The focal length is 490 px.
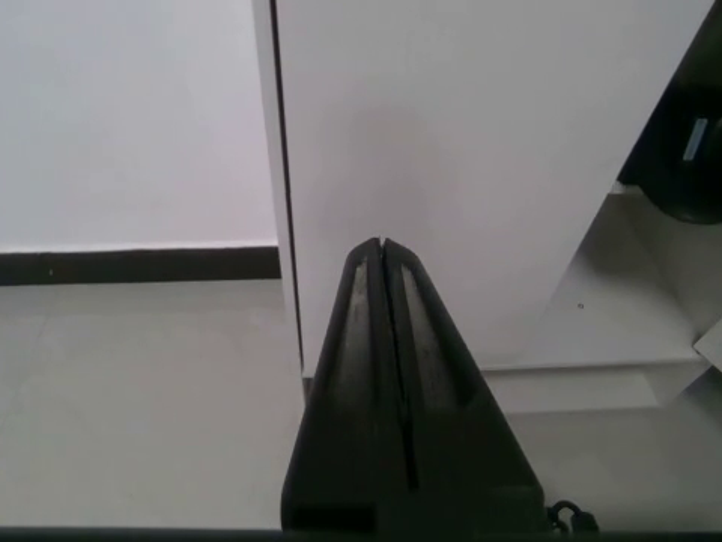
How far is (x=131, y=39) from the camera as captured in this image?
0.42 m

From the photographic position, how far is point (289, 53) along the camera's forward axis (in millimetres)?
227

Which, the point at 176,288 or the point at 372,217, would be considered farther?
the point at 176,288

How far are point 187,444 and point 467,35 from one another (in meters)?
0.48

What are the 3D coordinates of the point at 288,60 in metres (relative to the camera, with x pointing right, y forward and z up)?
(-0.035, 0.230, 0.098)

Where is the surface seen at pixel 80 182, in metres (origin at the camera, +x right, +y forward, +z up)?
(-0.305, 0.520, 0.096)

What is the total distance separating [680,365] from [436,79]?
0.49m

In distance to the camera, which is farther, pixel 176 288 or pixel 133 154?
pixel 176 288

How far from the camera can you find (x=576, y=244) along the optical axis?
35.2 cm

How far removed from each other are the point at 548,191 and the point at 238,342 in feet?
1.35

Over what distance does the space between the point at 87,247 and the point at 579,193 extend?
1.765ft

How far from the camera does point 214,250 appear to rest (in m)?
0.60

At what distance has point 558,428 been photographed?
0.58m

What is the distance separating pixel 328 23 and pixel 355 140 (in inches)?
2.49

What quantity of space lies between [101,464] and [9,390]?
15.0 cm

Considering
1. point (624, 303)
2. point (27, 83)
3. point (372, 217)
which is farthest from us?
point (624, 303)

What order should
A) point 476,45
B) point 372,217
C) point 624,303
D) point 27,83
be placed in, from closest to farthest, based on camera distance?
point 476,45
point 372,217
point 27,83
point 624,303

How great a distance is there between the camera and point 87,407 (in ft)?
1.76

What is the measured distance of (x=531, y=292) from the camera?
15.39 inches

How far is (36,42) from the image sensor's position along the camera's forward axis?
16.55 inches

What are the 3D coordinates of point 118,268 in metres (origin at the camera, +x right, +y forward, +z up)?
(-0.300, 0.592, 0.003)

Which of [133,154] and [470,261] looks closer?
[470,261]

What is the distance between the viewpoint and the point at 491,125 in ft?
0.89
